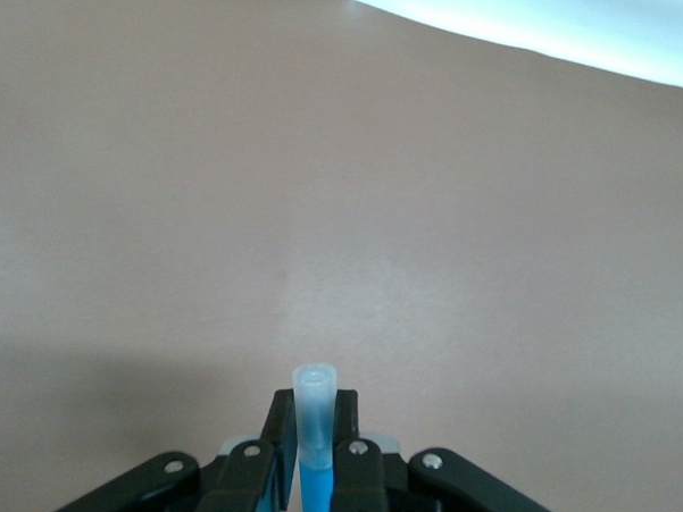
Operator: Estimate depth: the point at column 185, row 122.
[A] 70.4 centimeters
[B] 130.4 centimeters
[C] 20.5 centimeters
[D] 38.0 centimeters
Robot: [D] 38.0 centimeters
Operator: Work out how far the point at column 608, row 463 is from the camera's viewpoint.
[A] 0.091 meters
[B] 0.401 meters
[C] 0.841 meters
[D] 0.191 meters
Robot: [B] 0.401 meters
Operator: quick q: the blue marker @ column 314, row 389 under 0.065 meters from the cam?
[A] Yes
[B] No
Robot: [B] No
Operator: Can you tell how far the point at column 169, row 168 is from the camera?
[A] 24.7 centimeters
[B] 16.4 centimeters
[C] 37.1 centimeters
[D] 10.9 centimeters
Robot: [C] 37.1 centimeters
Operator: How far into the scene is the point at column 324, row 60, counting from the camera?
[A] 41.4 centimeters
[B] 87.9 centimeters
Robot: [A] 41.4 centimeters
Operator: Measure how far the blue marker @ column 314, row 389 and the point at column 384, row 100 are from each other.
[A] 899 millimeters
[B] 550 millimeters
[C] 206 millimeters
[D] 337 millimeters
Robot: [D] 337 millimeters
